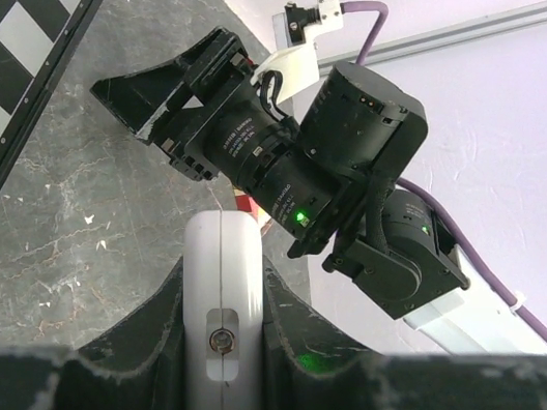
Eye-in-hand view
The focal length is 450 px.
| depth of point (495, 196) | 0.84 m |
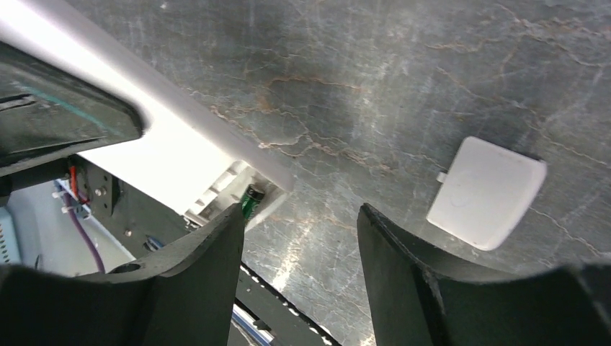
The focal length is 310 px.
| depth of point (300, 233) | 0.22 m |
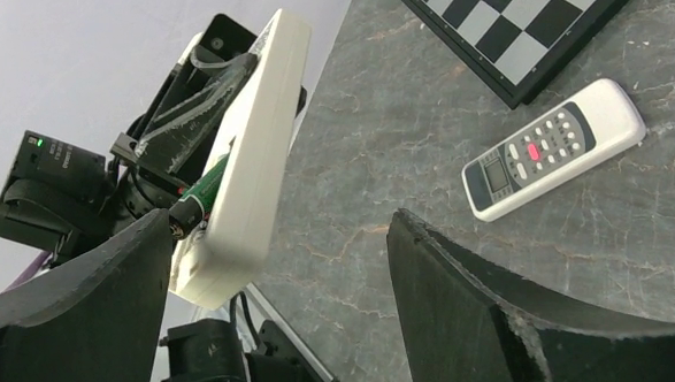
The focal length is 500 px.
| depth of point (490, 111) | 0.45 m |
